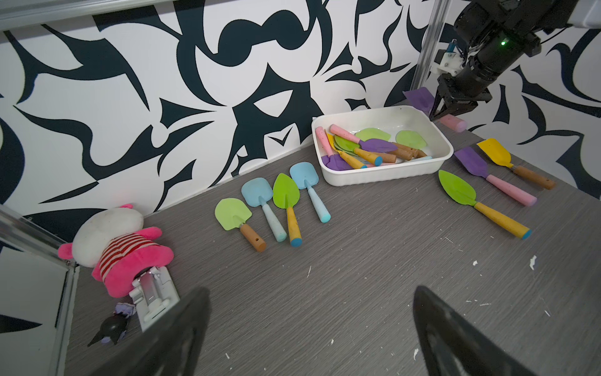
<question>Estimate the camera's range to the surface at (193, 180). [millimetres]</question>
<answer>583 mm.</answer>
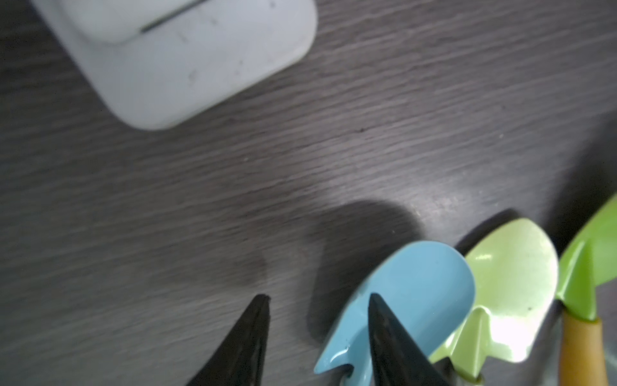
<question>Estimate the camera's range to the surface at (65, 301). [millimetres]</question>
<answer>86 mm.</answer>
